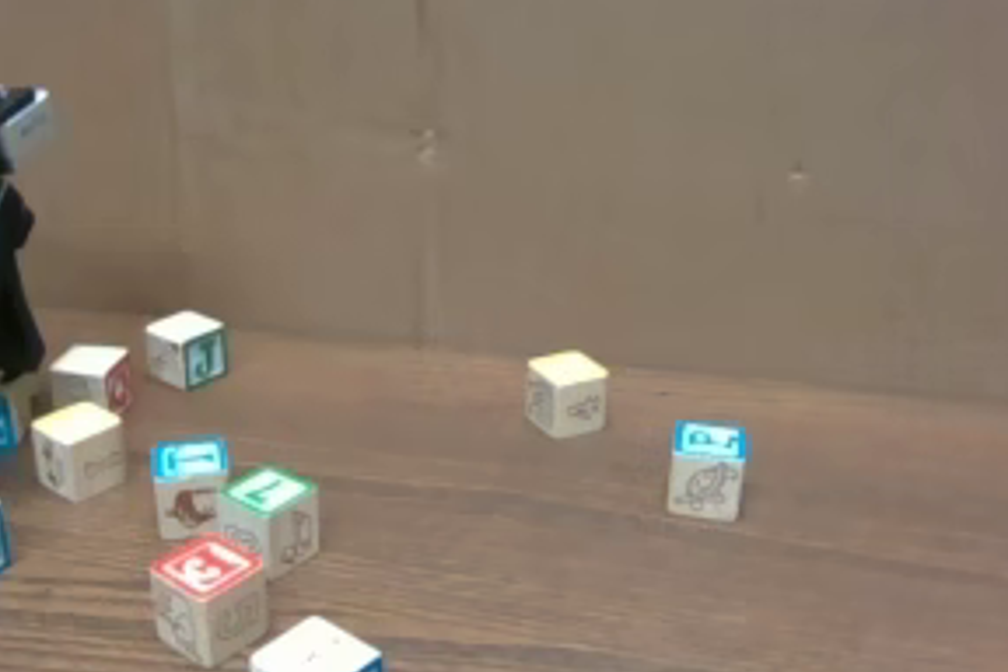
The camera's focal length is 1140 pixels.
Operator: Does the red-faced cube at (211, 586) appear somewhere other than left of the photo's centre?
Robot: No
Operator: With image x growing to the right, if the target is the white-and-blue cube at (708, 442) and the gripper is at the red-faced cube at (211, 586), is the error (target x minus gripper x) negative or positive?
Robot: Positive
